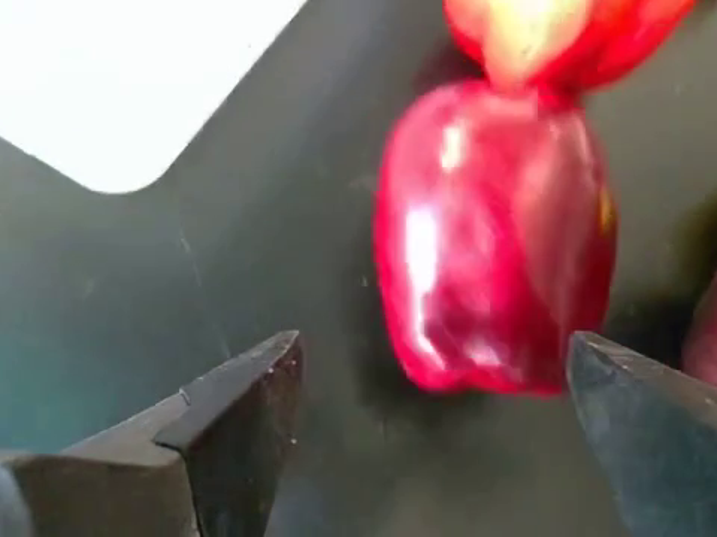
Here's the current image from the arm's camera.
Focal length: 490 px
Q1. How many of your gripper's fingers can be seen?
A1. Two

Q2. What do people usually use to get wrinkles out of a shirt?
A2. An iron

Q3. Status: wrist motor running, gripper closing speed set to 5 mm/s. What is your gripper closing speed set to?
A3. It is set to 5 mm/s.

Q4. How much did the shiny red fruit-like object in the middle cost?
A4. I can't tell its price from the photo.

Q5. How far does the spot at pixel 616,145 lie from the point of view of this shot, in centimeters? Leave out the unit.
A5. 19.1

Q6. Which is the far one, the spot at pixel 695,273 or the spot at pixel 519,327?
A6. spot at pixel 695,273

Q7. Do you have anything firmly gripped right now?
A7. No, my gripper looks open and isn't clamped on anything, though its right side may be touching something.

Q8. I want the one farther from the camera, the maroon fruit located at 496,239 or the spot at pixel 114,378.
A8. spot at pixel 114,378

